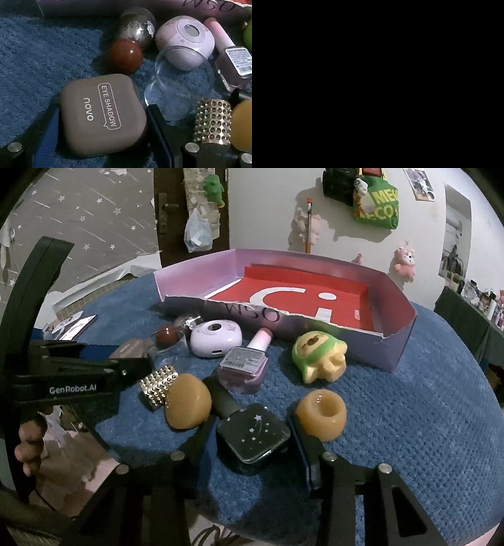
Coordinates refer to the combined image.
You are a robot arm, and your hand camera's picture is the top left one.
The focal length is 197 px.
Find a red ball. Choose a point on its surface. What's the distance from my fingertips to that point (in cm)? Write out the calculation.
Where the fingertips would meet: at (101, 110), depth ≈ 13.1 cm
Red ball: at (125, 56), depth ≈ 13.2 cm
Ahead = object depth − fingertip depth = 13.2 − 13.1 = 0.1 cm
Right of the fingertips ≈ 1.6 cm
Down from the fingertips ≈ -3.7 cm
Straight-line distance = √(ahead² + right² + down²) = √(0.1² + 1.6² + (-3.7)²) = 4.0 cm
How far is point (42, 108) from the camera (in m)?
0.126
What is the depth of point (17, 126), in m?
0.116
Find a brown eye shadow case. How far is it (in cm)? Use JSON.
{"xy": [102, 115], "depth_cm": 10.6}
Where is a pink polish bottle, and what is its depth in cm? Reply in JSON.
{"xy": [236, 62], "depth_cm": 13.2}
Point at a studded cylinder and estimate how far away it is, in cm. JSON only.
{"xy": [211, 121], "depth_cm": 10.2}
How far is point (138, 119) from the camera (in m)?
0.104
